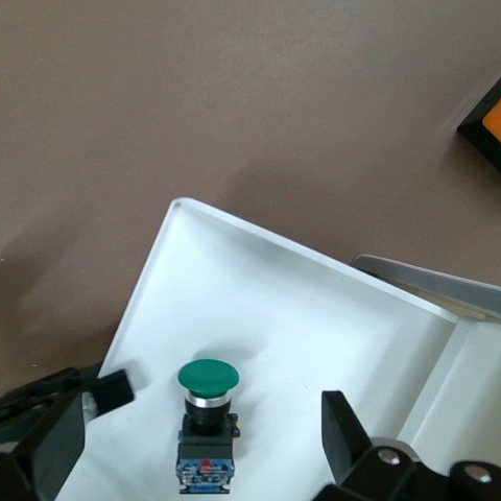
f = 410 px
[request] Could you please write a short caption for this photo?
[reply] Push button in a white tray
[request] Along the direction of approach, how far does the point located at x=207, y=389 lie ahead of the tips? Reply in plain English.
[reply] Around 7.4 cm to go.
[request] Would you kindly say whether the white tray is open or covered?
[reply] The white tray is open at the top.
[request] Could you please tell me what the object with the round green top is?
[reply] A push button switch
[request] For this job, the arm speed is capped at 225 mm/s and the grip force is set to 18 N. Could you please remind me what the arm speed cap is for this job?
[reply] 225 mm/s
